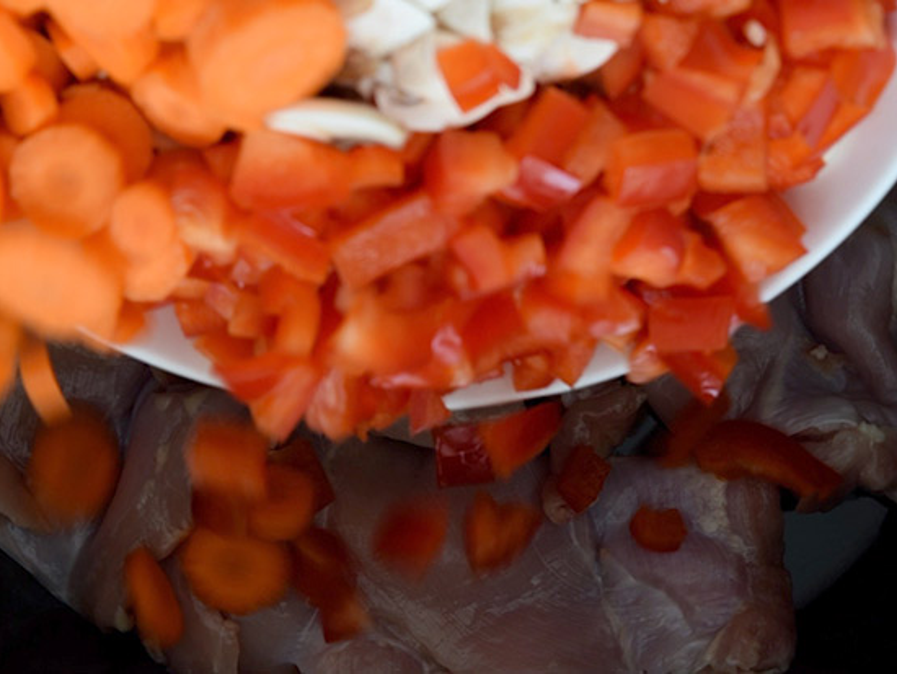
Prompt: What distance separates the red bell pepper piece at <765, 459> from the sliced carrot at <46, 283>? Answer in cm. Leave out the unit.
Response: 21.3

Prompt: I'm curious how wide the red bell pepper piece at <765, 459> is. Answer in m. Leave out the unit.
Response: 0.013

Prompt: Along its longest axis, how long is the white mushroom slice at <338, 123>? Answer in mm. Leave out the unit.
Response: 26

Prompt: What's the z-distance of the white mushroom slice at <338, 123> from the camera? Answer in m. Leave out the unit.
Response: 0.333

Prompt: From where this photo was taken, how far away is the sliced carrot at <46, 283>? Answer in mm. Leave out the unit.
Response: 335

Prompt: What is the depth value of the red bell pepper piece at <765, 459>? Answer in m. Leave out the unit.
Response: 0.461

